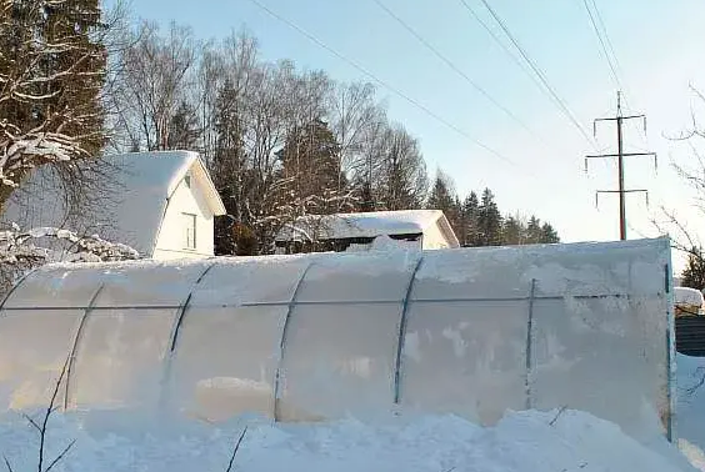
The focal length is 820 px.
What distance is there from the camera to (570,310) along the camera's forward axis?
793 cm

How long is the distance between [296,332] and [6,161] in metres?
13.6

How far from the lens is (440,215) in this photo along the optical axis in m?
43.7

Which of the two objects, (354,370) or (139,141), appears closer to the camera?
(354,370)

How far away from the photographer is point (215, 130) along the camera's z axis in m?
41.8

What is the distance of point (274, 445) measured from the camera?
254 inches

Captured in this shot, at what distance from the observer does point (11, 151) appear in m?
18.5

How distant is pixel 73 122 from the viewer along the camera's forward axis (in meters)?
20.4

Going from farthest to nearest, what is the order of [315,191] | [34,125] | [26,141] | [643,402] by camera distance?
[315,191]
[34,125]
[26,141]
[643,402]

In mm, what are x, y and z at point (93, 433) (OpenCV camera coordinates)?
(-2468, 1883, 7585)

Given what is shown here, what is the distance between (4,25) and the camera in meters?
20.4

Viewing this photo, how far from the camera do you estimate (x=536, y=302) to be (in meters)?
8.08

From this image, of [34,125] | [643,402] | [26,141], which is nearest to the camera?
[643,402]

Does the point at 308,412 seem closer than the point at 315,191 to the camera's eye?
Yes

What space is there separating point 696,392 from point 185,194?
1979cm

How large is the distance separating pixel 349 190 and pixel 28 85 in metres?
23.3

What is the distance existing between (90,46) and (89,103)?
6.48 ft

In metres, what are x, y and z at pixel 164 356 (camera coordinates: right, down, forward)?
(-2.04, 1.31, 8.71)

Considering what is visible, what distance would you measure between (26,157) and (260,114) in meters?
23.5

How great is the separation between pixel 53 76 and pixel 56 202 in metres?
6.81

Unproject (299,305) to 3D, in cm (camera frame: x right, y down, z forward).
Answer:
(-57, 75, 871)

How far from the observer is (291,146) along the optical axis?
40900 mm

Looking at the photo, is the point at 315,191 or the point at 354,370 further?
the point at 315,191
